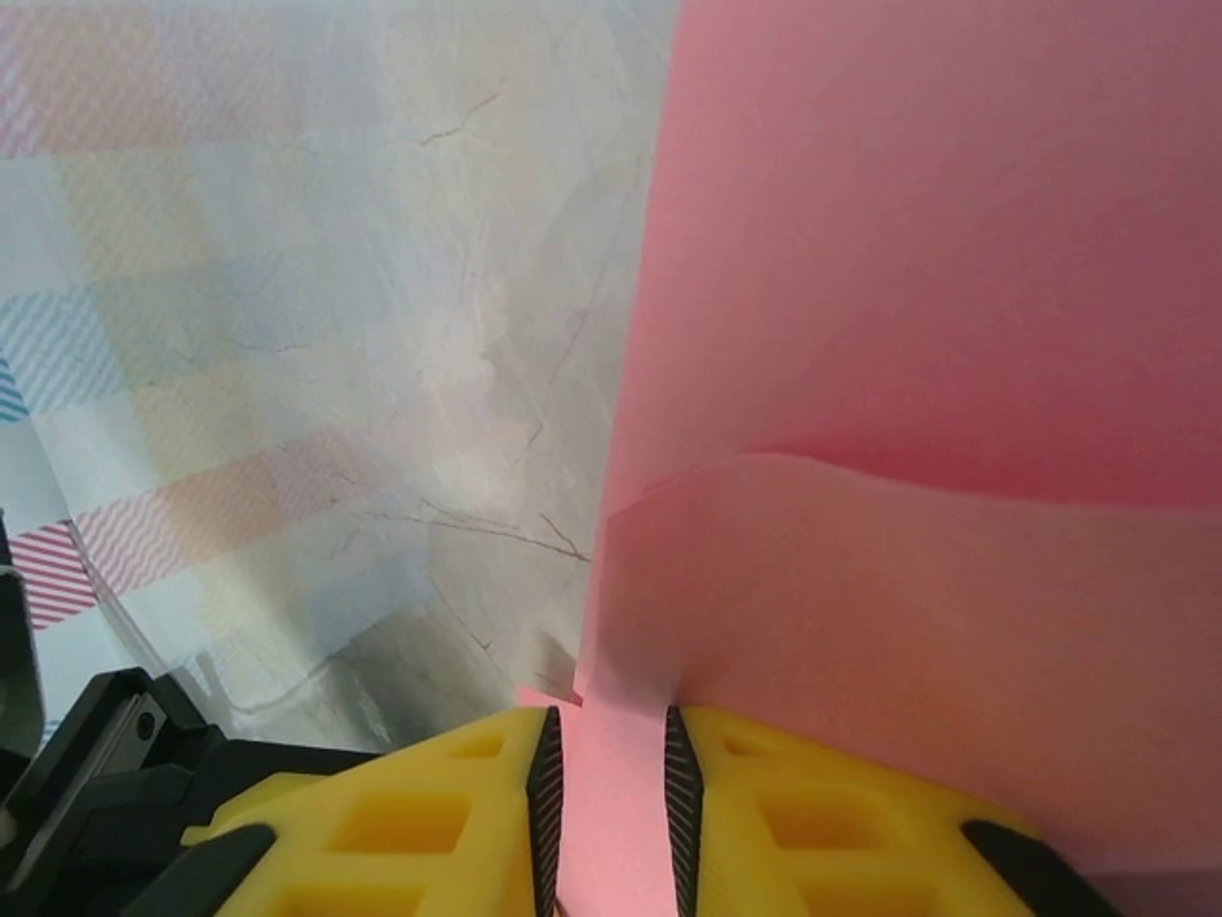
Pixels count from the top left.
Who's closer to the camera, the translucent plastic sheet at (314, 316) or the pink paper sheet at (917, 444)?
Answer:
the pink paper sheet
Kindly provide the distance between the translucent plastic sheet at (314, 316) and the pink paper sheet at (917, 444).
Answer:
10.5 cm
